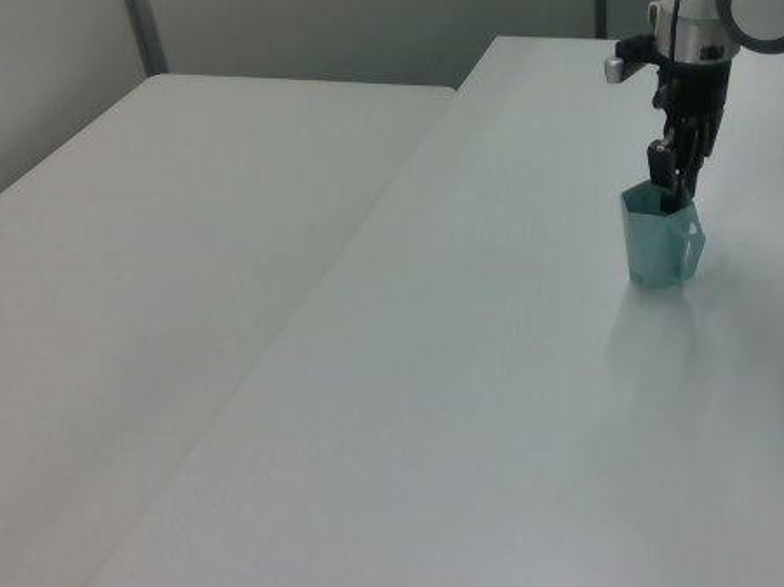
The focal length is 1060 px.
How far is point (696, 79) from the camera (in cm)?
111.2
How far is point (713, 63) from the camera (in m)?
1.09
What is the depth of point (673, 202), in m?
1.21
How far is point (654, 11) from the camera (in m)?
1.16
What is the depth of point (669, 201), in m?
1.21
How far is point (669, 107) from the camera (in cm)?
114.4
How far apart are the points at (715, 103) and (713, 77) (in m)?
0.03
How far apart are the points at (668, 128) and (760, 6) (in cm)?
22.5
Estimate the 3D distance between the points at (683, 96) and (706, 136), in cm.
8.4
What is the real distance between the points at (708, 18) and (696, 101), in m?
0.09
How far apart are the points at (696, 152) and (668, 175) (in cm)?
8.4
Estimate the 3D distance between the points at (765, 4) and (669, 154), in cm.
22.7
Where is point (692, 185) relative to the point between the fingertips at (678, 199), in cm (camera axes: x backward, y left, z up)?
-0.2, -1.7, 1.7
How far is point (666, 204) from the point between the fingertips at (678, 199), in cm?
3.3
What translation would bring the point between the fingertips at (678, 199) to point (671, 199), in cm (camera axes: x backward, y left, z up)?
3.4, 1.5, -0.4
